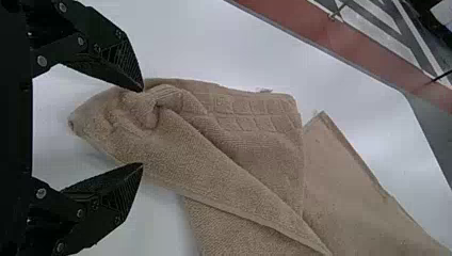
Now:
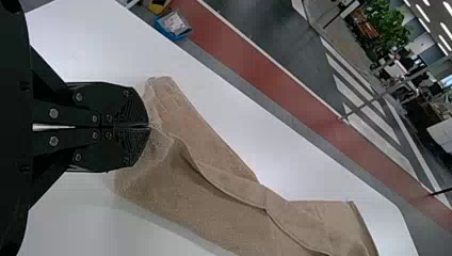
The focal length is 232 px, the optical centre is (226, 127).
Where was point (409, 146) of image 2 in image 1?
[411, 33]
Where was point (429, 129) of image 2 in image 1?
[432, 9]
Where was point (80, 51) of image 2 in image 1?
out of view
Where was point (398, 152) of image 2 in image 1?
[398, 42]
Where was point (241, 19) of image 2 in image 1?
out of view
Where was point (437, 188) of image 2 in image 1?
[439, 72]
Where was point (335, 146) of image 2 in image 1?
[328, 49]
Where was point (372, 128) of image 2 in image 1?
[369, 21]
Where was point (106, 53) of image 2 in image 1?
out of view
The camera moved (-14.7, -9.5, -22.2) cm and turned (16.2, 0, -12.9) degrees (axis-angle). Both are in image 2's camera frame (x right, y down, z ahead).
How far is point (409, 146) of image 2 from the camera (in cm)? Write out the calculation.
In image 1: (411, 33)
Lens distortion: small
Corrected for the turn = (411, 33) rotated by (-16.2, 0, 12.9) degrees = (411, 143)
Shift in y = 143 − 146 = -3 px, too small to triangulate
Depth by eye ≈ 524.4 cm
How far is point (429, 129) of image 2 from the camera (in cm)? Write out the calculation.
In image 1: (432, 9)
Lens distortion: small
Corrected for the turn = (432, 9) rotated by (-16.2, 0, 12.9) degrees = (431, 126)
Shift in y = 126 − 129 = -3 px, too small to triangulate
Depth by eye ≈ 630.3 cm
